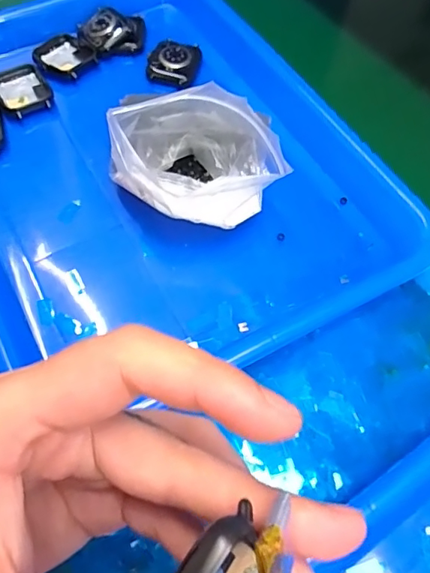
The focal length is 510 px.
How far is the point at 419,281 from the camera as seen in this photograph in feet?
1.017

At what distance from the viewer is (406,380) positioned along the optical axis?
280 mm

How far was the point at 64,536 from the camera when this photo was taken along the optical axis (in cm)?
16.8

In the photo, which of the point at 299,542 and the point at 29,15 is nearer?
the point at 299,542

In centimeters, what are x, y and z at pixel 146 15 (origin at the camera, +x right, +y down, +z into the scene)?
(-5.7, -22.5, 41.6)

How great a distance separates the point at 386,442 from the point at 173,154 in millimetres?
208

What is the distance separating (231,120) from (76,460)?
23.9cm

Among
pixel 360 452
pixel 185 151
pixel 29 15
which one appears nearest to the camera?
pixel 360 452

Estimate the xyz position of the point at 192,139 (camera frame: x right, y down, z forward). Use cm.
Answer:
(-1.5, -9.4, 32.3)

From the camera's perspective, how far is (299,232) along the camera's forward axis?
321mm

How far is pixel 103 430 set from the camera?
14.0 cm

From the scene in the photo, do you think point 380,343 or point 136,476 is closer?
point 136,476

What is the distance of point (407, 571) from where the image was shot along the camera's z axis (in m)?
0.230

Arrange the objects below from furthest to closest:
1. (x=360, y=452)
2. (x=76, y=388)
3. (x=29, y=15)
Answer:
1. (x=29, y=15)
2. (x=360, y=452)
3. (x=76, y=388)

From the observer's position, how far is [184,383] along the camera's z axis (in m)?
0.116

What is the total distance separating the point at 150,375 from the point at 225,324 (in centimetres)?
16.9

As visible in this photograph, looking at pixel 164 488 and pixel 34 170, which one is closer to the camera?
pixel 164 488

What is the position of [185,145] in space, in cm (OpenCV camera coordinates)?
(-1.9, -9.1, 32.8)

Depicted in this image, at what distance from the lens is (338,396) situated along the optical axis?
26.9cm

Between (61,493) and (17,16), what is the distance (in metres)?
0.365

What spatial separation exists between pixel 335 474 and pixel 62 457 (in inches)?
6.28

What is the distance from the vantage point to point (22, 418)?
12.2cm

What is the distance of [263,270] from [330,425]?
96 mm
